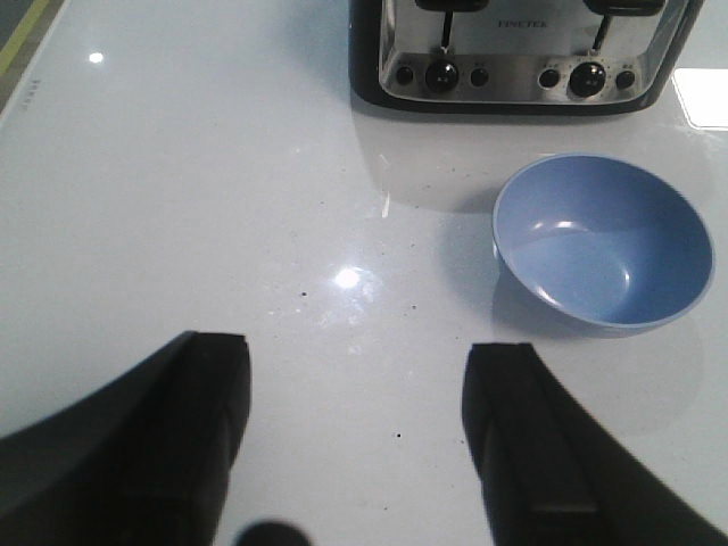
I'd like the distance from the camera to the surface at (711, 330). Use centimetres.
The camera is 37.7cm from the surface at (711, 330).
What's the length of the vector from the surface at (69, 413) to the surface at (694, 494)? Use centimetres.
approx 35.1cm
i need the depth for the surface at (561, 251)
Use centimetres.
Roughly 41.0cm.
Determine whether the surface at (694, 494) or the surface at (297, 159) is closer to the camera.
Looks like the surface at (694, 494).
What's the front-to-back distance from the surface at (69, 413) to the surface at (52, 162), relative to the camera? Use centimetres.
Around 38.9cm, I think.
